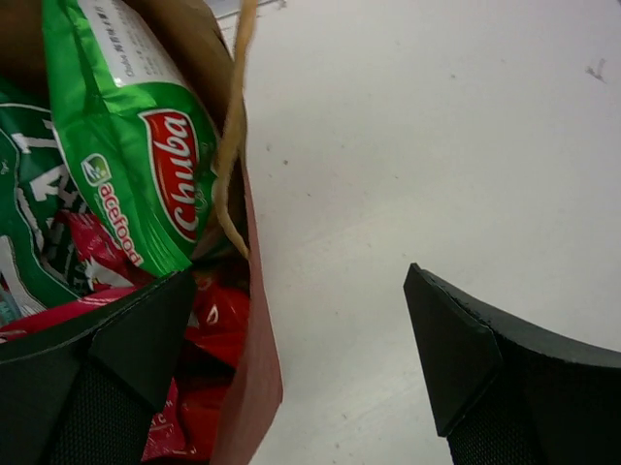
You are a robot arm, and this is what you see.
The image puts the red logo near (173,174) at a depth of 18.3 centimetres.
The image puts the green-and-white packet near (24,223) at a depth of 21.1 centimetres.
The image puts pixel (285,267) at a depth of 41.5 centimetres.
